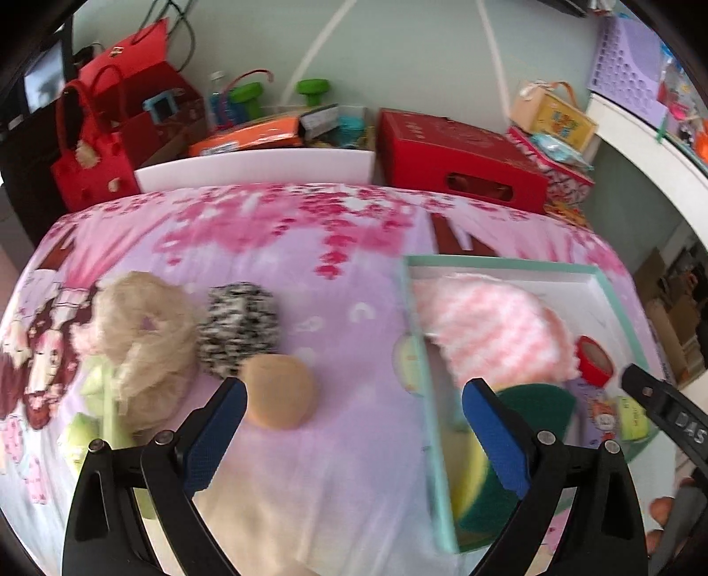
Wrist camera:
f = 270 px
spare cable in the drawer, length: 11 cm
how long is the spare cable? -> The spare cable is 11 cm long.
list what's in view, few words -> gripper, printed cloth, scrunchies, tan round puff, tray, pink-and-white cloth, red boxes, red bag, purple basket
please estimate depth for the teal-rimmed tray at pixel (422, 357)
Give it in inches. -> 7.0 in.
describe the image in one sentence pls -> A two-jawed gripper with blue pads is held over a table with a pink and purple printed cloth, with soft items on the left, a teal-rimmed tray of items on the right, and red boxes and bags at the back.
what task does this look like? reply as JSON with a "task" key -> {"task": "probably picking up small soft items from the table and sorting them into the tray"}
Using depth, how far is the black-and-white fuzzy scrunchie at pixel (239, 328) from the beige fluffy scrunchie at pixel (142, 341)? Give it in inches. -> 2.7 in.
